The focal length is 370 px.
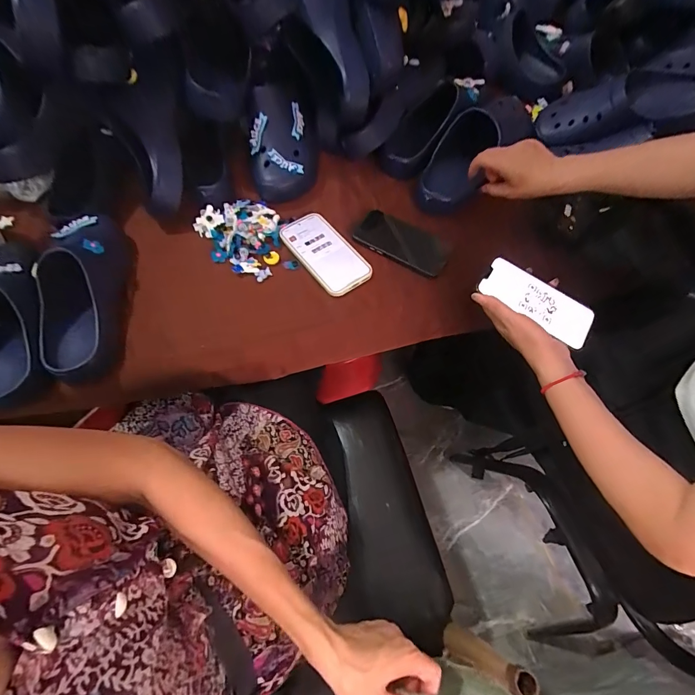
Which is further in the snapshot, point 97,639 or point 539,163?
point 539,163

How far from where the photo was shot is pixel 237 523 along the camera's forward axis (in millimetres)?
339

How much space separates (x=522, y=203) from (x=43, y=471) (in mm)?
678

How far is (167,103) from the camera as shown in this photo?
648mm

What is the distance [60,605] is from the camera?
0.654 ft

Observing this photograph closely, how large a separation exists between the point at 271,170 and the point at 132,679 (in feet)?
2.20

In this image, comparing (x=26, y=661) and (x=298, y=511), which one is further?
(x=298, y=511)

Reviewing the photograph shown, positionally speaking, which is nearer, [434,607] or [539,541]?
[434,607]

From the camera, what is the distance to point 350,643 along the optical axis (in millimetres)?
341

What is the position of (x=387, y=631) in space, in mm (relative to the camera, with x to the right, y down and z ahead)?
(40, 280, 366)

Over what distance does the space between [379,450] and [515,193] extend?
1.614ft

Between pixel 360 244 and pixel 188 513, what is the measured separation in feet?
1.55

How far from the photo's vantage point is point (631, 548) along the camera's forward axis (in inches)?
24.70

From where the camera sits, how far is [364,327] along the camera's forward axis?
1.941 feet

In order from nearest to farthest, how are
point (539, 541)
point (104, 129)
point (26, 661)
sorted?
point (26, 661) < point (104, 129) < point (539, 541)

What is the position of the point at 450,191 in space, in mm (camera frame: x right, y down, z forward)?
(188, -284, 677)

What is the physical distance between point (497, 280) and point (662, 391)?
0.30 meters

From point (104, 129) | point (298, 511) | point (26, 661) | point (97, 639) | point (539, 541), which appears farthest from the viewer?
point (539, 541)

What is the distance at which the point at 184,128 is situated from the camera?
711 mm

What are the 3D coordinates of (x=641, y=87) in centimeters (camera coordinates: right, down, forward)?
(52.3, -46.2, 66.0)

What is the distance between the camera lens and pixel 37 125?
24.04 inches

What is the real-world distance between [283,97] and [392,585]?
0.88 m

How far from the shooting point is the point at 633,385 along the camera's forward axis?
22.01 inches
